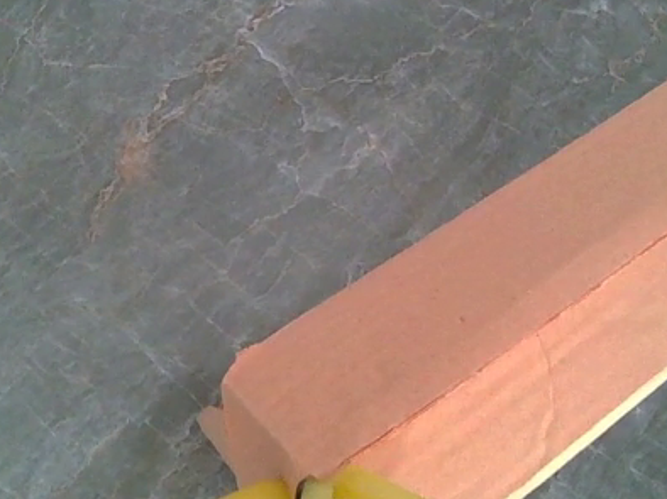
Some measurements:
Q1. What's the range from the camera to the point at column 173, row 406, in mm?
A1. 208 mm.

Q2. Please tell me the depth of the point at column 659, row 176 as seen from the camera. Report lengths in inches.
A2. 5.1 in.

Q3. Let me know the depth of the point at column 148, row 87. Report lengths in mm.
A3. 228 mm.

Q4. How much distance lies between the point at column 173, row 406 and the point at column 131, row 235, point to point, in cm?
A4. 5.7 cm.

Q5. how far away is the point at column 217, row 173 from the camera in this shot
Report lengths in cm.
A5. 22.7 cm.

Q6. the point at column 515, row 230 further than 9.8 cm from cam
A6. Yes.

